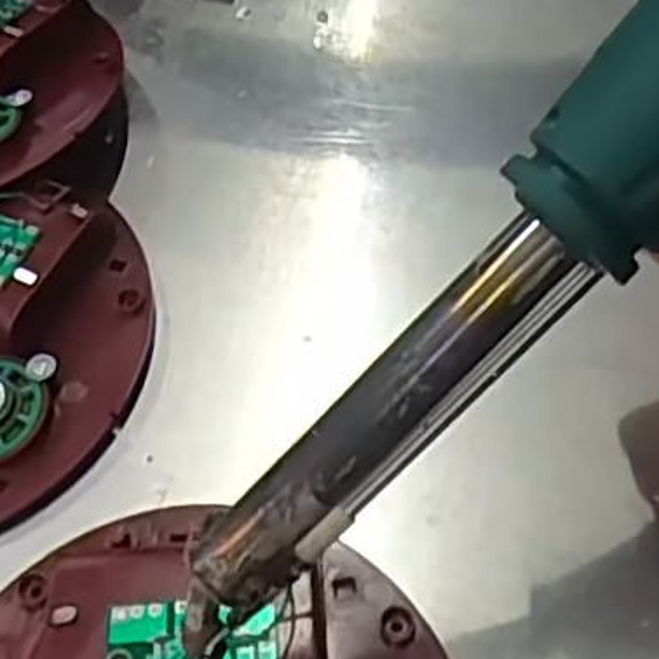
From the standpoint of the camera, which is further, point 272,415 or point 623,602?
point 623,602

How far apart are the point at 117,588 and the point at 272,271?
0.103m

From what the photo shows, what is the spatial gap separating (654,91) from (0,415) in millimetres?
180

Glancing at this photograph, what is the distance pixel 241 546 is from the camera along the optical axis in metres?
0.175

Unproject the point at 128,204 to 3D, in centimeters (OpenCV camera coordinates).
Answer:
(-6.2, -3.9, 31.1)

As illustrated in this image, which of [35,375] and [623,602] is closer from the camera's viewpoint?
[35,375]

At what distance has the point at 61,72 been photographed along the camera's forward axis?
311 mm

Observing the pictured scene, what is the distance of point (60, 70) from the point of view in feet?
1.022

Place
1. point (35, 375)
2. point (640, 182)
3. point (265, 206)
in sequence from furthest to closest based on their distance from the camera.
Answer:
1. point (265, 206)
2. point (35, 375)
3. point (640, 182)

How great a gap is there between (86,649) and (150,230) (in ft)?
0.410

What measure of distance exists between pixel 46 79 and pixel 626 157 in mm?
214

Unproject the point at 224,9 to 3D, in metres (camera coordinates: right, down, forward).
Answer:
(-0.038, -0.115, 0.357)

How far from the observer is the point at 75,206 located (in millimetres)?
284

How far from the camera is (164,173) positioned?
1.040 ft

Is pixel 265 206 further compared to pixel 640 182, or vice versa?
pixel 265 206

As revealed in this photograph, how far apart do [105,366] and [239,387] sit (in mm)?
36

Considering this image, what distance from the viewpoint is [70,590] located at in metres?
0.230

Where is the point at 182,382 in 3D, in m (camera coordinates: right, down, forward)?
(-0.040, 0.014, 0.280)

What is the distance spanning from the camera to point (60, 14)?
316 mm

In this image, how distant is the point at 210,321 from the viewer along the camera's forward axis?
0.290 meters

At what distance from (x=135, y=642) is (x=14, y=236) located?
0.382ft

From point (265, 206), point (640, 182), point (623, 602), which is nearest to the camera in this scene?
point (640, 182)

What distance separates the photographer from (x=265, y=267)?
0.298m
